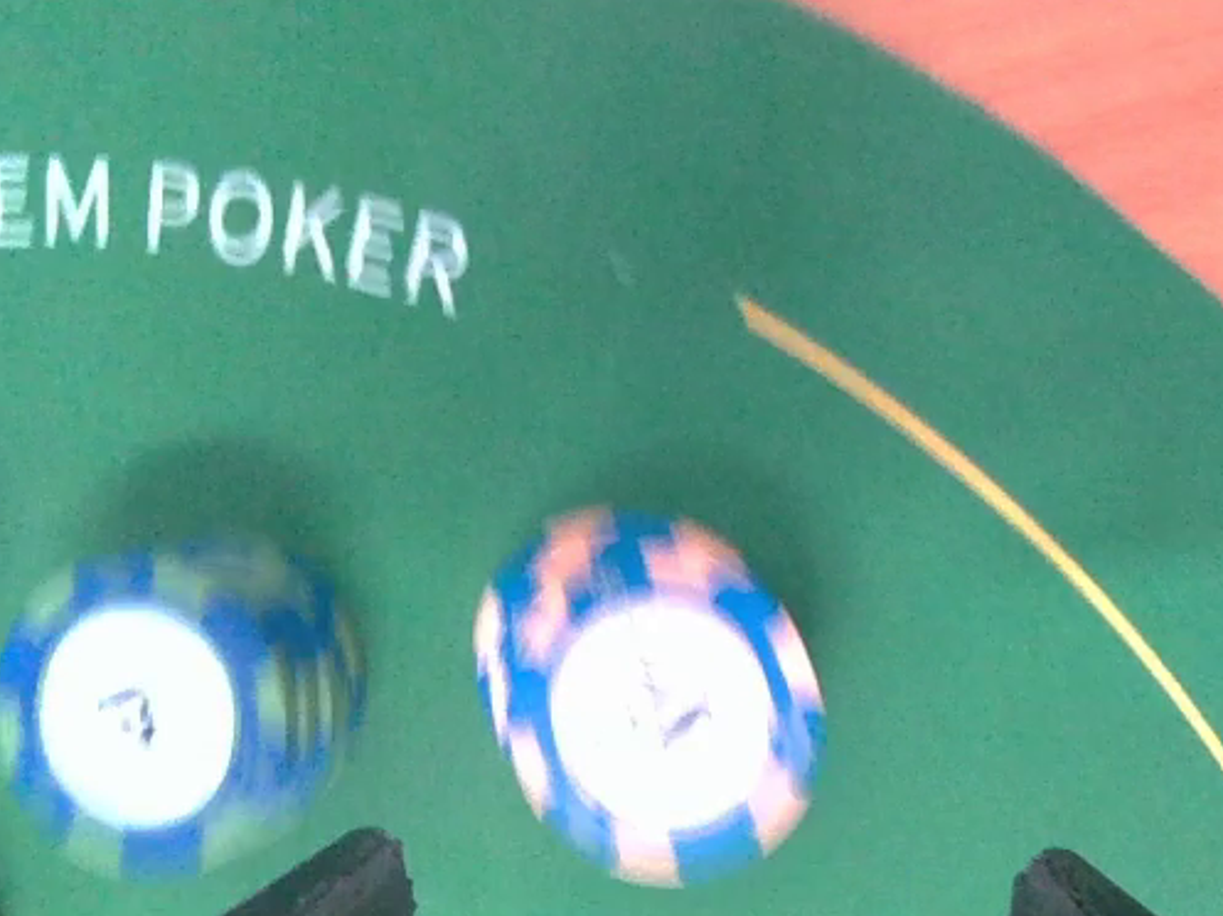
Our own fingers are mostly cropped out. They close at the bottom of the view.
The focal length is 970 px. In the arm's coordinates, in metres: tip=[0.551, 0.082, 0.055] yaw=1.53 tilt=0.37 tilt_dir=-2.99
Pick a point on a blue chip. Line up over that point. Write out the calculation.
Blue chip: pixel (645, 675)
Spot straight below the gripper: (736, 809)
Error right in the picture ≈ -0.011 m
Error up in the picture ≈ 0.017 m
Picture right, in the arm's axes = (cos(yaw), sin(yaw)) = (cos(1.53), sin(1.53)) = (0.041, 0.999)
Picture up, in the arm's axes = (-sin(yaw), cos(yaw)) = (-0.999, 0.041)
Move = error right × picture right + error up × picture up = -0.011 × (0.041, 0.999) + 0.017 × (-0.999, 0.041) = (-0.017, -0.010) m
Target = tip + move = (0.551, 0.082) + (-0.017, -0.010) = (0.534, 0.072) m
Distance to move = √((-0.017)² + (-0.010)²) = 0.01972 m
Lined up already (within 0.02 m)? 0.01972 < 0.02, so yes
